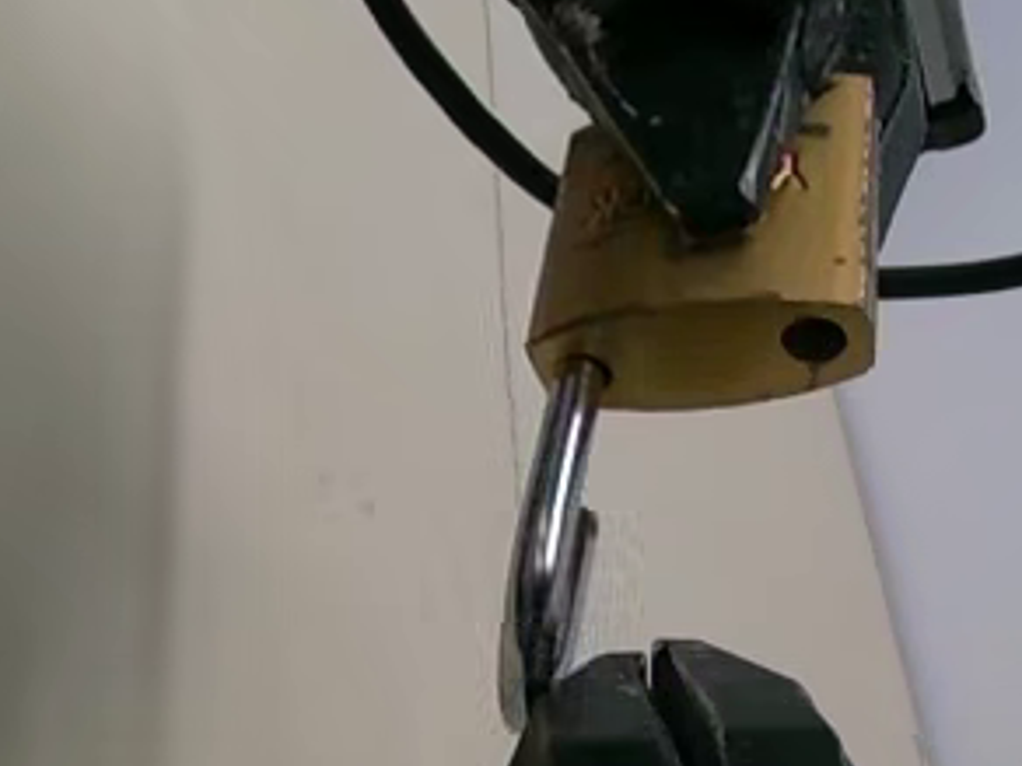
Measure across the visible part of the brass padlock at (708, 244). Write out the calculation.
Physical size ≈ 2.6 cm
Edge pixels: (548, 248), (877, 240)
Size in the image = √((877 − 548)² + (248 − 240)²) = 329 px
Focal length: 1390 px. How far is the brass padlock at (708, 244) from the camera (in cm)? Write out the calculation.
Depth = focal length × physical size ÷ size in the image = 1390 × 2.6 ÷ 329 = 11.0 cm
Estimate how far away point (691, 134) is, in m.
0.102
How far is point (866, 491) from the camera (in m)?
0.787
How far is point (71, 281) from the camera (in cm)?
31.3
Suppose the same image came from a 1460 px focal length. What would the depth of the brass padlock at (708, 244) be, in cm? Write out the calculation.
Depth = focal length × physical size ÷ size in the image = 1460 × 2.6 ÷ 329 = 11.5 cm
